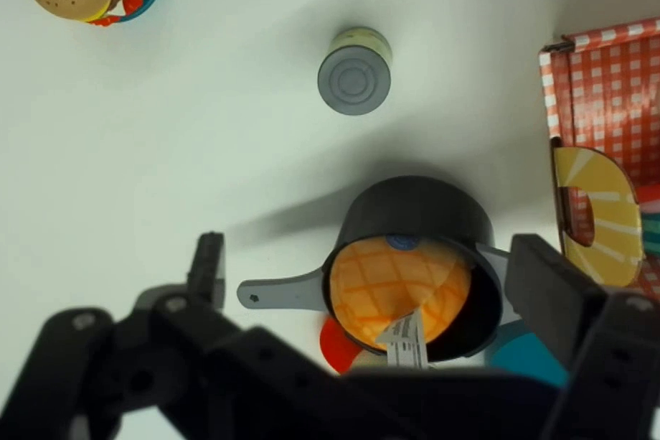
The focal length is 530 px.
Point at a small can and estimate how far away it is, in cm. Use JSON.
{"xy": [354, 72], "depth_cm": 31.2}
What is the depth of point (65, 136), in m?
0.453
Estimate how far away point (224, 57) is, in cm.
39.1
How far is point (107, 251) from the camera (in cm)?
50.2
